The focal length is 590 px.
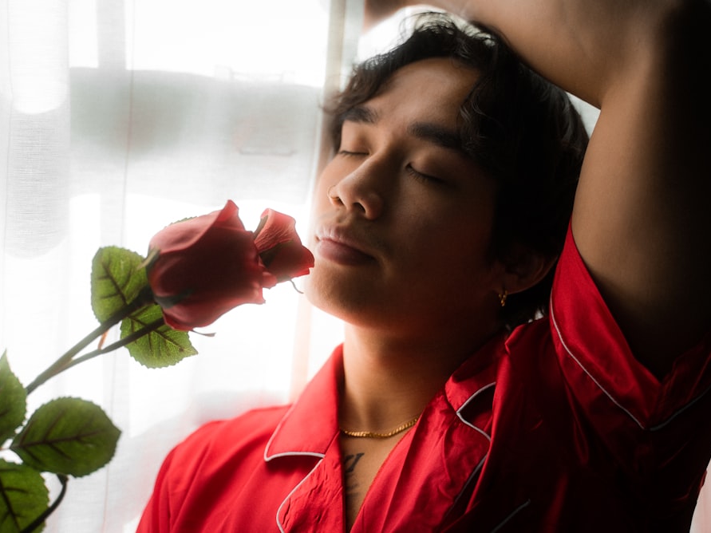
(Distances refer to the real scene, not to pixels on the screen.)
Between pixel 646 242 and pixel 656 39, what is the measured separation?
8.3 inches

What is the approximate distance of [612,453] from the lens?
2.23 feet

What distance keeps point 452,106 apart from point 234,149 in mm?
350

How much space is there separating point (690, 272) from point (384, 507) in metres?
0.44

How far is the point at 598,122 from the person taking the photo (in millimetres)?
662

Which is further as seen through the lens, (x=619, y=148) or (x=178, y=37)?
(x=178, y=37)

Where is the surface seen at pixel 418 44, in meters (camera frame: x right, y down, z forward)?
(0.10, -0.36, 0.96)

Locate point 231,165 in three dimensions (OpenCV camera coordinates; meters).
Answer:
(-0.20, -0.16, 0.94)

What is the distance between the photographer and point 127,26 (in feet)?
2.65

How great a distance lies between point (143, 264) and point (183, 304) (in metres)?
0.05

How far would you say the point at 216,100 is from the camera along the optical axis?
0.91 m

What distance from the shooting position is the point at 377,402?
0.91m

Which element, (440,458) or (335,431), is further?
(335,431)

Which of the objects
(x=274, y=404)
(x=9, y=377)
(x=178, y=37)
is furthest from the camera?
(x=274, y=404)

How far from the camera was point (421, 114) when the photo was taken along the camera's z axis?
818mm

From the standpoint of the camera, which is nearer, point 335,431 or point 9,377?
point 9,377

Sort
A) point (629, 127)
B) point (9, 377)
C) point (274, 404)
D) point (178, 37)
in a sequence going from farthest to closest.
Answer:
point (274, 404) > point (178, 37) > point (629, 127) > point (9, 377)

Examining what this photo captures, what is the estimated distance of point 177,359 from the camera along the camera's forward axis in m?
0.45

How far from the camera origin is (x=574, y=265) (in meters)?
0.68

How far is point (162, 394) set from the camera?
0.95 m

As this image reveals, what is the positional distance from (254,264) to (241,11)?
2.12ft

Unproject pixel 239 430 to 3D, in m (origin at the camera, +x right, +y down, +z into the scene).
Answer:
(-0.19, 0.27, 0.99)

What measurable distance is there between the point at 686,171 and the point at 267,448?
2.19 feet
